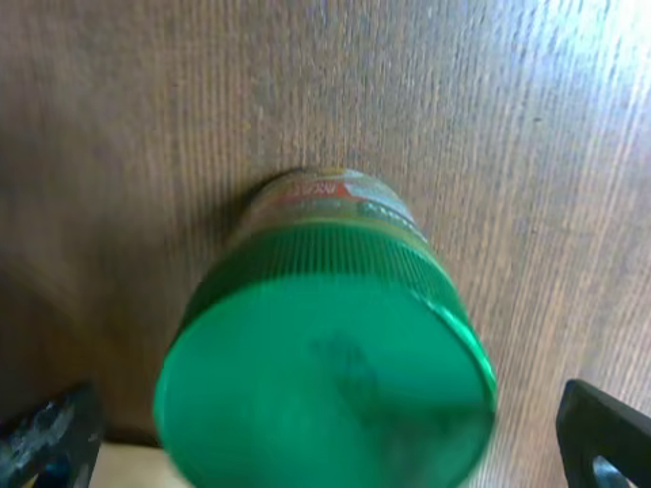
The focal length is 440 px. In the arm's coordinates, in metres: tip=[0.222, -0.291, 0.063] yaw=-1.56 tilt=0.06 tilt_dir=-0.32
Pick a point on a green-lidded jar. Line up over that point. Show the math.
Green-lidded jar: pixel (327, 387)
Where the gripper would land: (332, 404)
Offset right in the picture ≈ -0.001 m
Offset up in the picture ≈ 0.013 m
Picture right, in the arm's axes = (cos(yaw), sin(yaw)) = (cos(-1.56), sin(-1.56)) = (0.011, -1.000)
Picture up, in the arm's axes = (-sin(yaw), cos(yaw)) = (1.000, 0.011)
Move = offset right · picture right + offset up · picture up = -0.001 · (0.011, -1.000) + 0.013 · (1.000, 0.011) = (0.013, 0.001) m
New position = tip + move = (0.222, -0.291) + (0.013, 0.001) = (0.235, -0.290) m
Length of the move = √(0.013² + 0.001²) = 0.013 m
Lined up before moving (within 0.02 m)? 0.013 < 0.02, so yes
